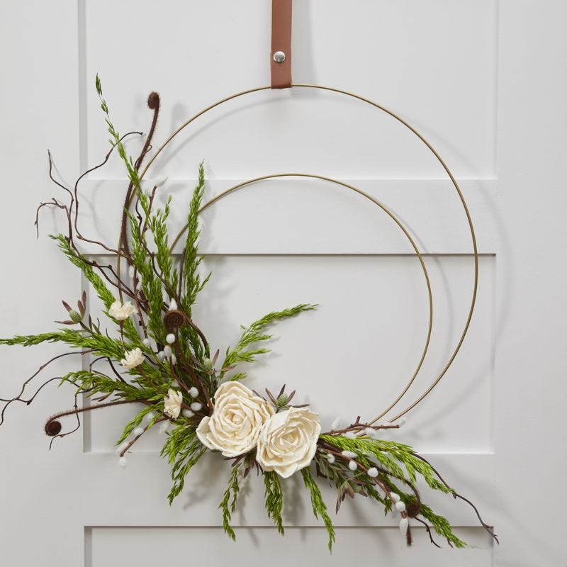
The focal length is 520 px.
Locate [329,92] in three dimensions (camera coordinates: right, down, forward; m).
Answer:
(0.06, -0.25, 0.68)

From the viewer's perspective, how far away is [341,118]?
0.68 meters

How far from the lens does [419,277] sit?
2.24ft

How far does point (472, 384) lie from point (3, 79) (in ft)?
2.40

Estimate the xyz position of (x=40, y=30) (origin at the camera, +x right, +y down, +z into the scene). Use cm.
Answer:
(-32, -33, 67)

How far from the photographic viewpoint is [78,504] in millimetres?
687

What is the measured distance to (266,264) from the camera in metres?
0.69

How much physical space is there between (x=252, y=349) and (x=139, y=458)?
21 centimetres

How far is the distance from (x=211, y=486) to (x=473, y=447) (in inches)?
13.8

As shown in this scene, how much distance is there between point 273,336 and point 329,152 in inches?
9.9

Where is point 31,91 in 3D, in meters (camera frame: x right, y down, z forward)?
(-0.33, -0.25, 0.67)

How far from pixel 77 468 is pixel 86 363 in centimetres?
14

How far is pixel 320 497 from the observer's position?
2.02ft

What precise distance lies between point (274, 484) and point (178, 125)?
473 mm

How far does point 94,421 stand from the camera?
689 mm

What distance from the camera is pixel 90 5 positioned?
2.22ft

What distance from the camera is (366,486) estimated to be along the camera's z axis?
645 millimetres

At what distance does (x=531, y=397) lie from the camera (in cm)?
68
